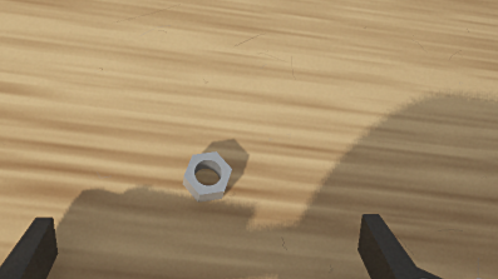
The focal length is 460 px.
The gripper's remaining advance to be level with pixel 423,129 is 5.3 cm.
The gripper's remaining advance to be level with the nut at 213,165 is 2.7 cm.
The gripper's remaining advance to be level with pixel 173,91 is 5.8 cm.
